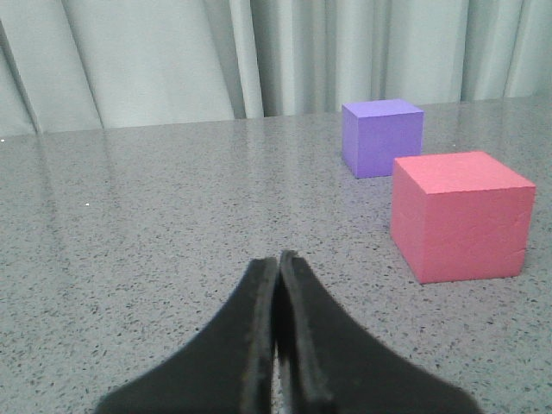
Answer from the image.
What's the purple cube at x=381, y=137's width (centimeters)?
Roughly 8 centimeters.
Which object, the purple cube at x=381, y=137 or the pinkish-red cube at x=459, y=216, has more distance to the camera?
The purple cube.
